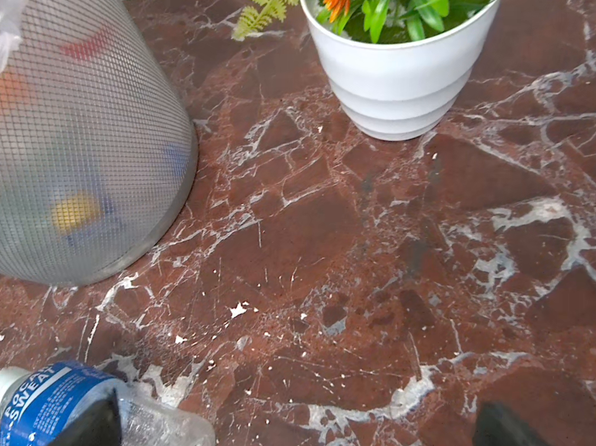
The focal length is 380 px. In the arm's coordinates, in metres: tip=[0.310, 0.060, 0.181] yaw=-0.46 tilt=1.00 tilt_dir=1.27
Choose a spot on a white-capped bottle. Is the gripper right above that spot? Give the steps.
White-capped bottle: at (35, 401)
Where the gripper would land: (354, 424)
Offset right in the image ≈ -0.187 m
Offset up in the image ≈ 0.015 m
Image right, in the arm's axes = (cos(yaw), sin(yaw)) = (cos(-0.46), sin(-0.46)) = (0.896, -0.444)
Image up, in the arm's axes = (-sin(yaw), cos(yaw)) = (0.444, 0.896)
Move = offset right × image right + offset up × image up = -0.187 × (0.896, -0.444) + 0.015 × (0.444, 0.896) = (-0.161, 0.096) m
Goal = tip + move = (0.310, 0.060) + (-0.161, 0.096) = (0.149, 0.156) m
Distance to move = √((-0.161)² + 0.096²) = 0.187 m
Lined up (within 0.02 m)? 0.187 ≥ 0.02, so no
